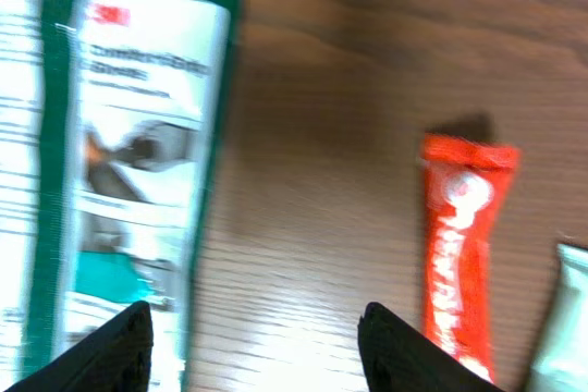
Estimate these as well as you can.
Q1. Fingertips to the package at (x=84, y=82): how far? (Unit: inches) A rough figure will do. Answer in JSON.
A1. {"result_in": 5}

